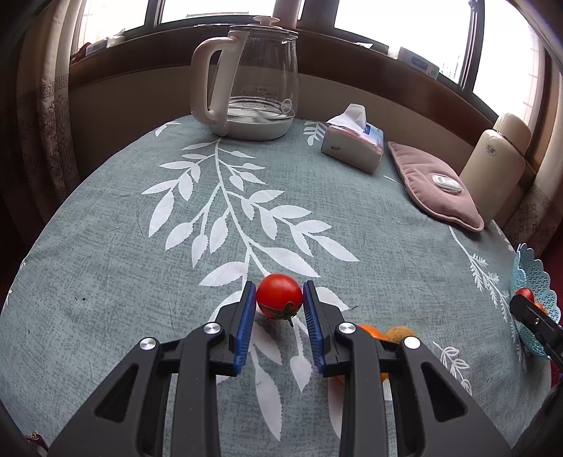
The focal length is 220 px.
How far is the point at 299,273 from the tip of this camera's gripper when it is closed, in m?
0.032

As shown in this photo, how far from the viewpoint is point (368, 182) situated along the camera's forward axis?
26.5cm

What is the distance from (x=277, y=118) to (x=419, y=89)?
0.404 metres

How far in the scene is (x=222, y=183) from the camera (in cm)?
21.2

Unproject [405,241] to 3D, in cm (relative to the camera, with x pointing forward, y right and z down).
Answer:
(20.5, 13.6, 1.0)

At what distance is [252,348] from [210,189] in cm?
15.0

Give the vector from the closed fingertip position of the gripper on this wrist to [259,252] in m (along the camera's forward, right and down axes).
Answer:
(0.035, -0.015, -0.019)

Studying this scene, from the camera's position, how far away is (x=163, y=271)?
13.6 centimetres

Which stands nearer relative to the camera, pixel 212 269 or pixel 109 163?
pixel 212 269

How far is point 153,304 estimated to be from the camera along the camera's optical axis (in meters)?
0.118

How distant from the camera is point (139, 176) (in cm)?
19.1

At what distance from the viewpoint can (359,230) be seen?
0.201 m

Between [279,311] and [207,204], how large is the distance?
0.119 metres

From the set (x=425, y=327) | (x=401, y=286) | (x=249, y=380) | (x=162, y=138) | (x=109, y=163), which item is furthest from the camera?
(x=162, y=138)

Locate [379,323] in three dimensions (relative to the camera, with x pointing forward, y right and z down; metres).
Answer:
(0.138, 0.074, 0.067)

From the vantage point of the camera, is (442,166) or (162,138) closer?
(162,138)

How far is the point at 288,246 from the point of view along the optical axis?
0.173 m

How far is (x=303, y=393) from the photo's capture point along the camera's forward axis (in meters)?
0.098

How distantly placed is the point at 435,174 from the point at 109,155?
0.897 metres

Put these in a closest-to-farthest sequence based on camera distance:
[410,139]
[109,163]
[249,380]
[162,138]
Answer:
[249,380] < [109,163] < [162,138] < [410,139]

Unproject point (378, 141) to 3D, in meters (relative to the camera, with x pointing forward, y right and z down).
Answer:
(0.286, 0.151, -0.138)

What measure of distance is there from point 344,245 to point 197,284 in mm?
126

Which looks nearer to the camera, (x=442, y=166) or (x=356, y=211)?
(x=356, y=211)

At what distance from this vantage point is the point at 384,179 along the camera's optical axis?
0.297 m

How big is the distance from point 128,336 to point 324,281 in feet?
0.464

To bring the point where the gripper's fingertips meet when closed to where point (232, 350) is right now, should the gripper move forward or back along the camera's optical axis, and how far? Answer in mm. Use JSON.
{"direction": "back", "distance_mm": 60}

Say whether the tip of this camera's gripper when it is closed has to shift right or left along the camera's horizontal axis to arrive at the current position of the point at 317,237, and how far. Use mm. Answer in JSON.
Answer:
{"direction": "right", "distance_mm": 34}
